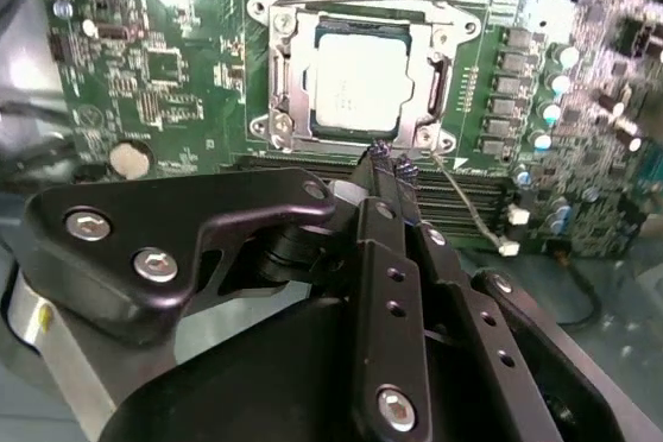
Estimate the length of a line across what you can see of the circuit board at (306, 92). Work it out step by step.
Real size ~ 28.5 cm
Edges: (64, 92), (660, 92)
Apparent size = 660 - 64 = 596 px
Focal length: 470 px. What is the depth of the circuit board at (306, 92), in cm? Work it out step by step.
Distance = focal length * real size / apparent size = 470 * 28.5 / 596 = 22.5 cm
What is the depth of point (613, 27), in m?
0.207
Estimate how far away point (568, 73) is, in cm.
21.7
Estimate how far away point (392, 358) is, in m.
0.070
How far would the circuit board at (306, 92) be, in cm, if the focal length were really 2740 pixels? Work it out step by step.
Distance = focal length * real size / apparent size = 2740 * 28.5 / 596 = 131.0 cm
